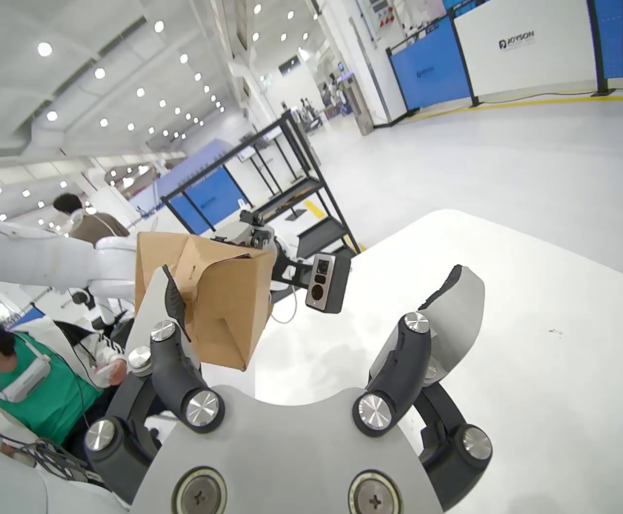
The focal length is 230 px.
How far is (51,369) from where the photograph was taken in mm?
701

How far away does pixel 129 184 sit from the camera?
5.035 m

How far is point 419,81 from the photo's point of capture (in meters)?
3.236

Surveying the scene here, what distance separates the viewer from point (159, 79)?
436.6 cm

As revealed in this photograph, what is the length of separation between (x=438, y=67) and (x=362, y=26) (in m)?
1.224

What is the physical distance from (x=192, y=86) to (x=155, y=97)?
75.6 cm

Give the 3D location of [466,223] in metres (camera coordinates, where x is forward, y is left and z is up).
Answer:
(0.499, -0.376, 0.067)

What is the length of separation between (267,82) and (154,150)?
2905 mm

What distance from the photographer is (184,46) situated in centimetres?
413.2

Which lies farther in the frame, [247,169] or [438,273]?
[247,169]

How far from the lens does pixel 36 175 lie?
3.914m

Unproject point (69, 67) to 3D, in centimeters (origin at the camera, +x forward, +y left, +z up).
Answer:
(309.5, 332.5, 275.1)

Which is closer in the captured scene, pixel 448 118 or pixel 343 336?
pixel 343 336

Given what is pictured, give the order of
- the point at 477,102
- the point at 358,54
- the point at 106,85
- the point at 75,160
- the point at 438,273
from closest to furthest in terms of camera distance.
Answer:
1. the point at 438,273
2. the point at 477,102
3. the point at 358,54
4. the point at 106,85
5. the point at 75,160

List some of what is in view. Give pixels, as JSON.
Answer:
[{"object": "carton", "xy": [218, 301]}, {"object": "black shelf rack", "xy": [291, 184]}]

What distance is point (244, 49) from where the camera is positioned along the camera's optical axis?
4518mm

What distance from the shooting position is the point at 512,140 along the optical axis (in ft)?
5.911

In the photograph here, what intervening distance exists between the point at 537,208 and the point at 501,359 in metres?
1.450
